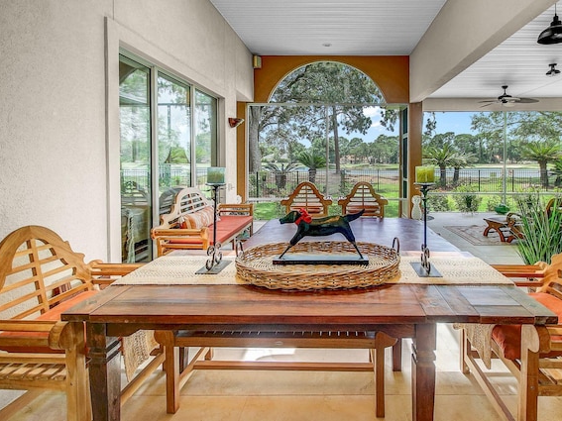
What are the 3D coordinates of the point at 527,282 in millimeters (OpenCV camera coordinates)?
(1179, 346, 2052)

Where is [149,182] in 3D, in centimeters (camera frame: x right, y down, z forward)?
(-115, -24, 385)

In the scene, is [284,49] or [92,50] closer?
[92,50]

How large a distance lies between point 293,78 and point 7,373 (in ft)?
21.4

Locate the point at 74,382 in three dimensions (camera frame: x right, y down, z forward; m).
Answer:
(-0.71, 0.59, 1.52)

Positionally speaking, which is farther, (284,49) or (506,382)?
(284,49)

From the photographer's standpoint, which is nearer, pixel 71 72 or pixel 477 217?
pixel 71 72

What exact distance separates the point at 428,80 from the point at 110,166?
456cm

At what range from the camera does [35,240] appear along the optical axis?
2.09 metres

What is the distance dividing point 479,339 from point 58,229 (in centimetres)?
219

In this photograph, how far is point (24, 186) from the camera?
7.07ft

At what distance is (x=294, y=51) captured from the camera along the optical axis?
22.8 ft

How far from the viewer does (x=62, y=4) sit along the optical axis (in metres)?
2.45

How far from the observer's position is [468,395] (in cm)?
209

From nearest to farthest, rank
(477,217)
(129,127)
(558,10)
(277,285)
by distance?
(277,285), (129,127), (558,10), (477,217)

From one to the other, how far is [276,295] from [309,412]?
0.78 meters

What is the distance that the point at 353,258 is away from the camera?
1836mm

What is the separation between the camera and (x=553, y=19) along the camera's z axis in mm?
4550

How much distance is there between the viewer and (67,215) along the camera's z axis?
2509 millimetres

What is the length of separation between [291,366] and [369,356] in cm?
54

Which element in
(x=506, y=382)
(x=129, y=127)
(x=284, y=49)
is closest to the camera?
(x=506, y=382)

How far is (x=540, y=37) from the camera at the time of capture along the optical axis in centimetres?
410

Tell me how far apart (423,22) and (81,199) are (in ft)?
15.9
